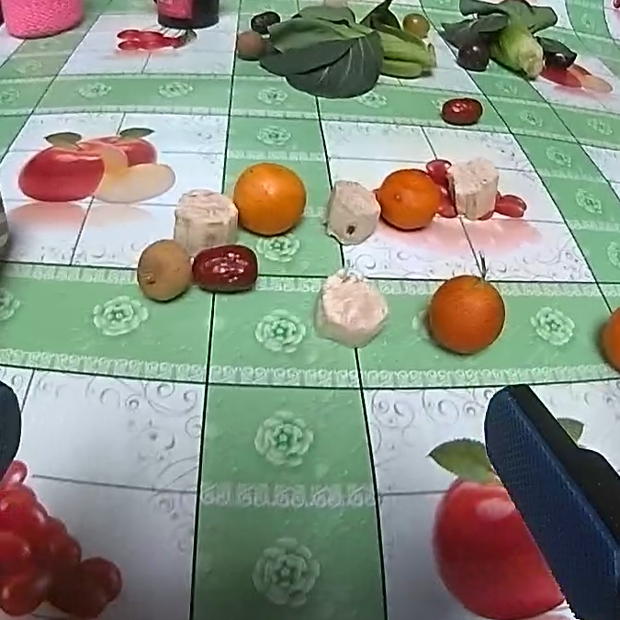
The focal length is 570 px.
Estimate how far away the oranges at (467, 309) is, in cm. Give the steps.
Physical size ~ 3.2 cm
Edges: (454, 354), (477, 276)
Size in the image = sqrt((477 - 454)**2 + (354 - 276)**2) = 81 px
Distance = focal length * physical size / size in the image = 570 * 3.2 / 81 = 22.5 cm
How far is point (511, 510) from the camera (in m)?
0.165
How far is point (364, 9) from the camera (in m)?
0.547
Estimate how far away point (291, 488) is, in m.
0.174
